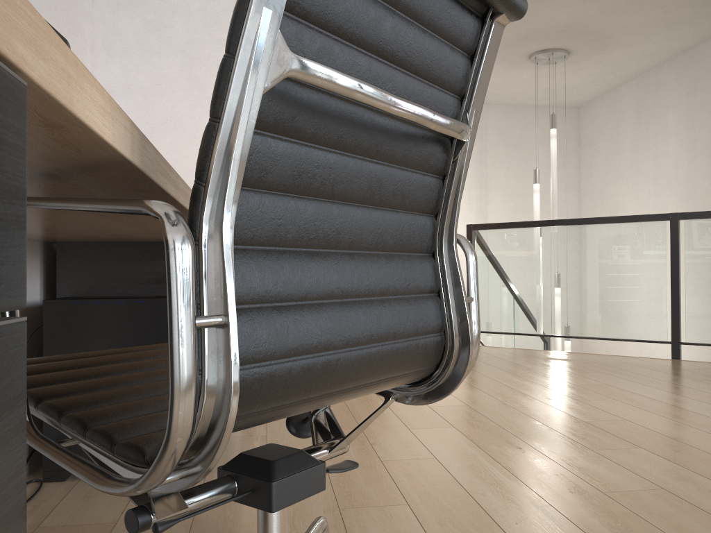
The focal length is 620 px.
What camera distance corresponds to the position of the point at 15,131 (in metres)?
0.32

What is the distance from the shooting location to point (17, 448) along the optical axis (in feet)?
1.05

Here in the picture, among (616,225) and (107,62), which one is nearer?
(107,62)

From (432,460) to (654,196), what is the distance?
5.38 metres

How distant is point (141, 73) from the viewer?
8.68 feet

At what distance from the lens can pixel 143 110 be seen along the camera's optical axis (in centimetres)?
265

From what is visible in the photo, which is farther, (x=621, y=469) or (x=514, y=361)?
(x=514, y=361)

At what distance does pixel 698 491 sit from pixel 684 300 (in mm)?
4775

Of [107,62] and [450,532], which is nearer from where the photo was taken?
[450,532]

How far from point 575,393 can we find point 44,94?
3052 millimetres

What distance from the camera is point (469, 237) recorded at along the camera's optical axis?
201 inches

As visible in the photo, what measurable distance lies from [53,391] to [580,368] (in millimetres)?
3604

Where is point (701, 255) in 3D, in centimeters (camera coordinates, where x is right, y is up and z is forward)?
(232, 8, 412)

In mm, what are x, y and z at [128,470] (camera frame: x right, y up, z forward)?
(-228, -206, 620)

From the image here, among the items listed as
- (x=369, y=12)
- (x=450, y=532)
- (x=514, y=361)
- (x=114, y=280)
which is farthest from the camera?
(x=514, y=361)

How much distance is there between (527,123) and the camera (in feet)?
25.4

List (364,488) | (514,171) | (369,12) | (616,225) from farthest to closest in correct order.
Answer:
(514,171)
(616,225)
(364,488)
(369,12)

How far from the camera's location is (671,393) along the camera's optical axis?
119 inches

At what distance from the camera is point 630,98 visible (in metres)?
6.74

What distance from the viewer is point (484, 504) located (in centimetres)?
159

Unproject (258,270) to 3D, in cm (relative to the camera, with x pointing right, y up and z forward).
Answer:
(-10, 0, 63)

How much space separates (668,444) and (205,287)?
2.08 m

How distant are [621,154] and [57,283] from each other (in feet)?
21.2
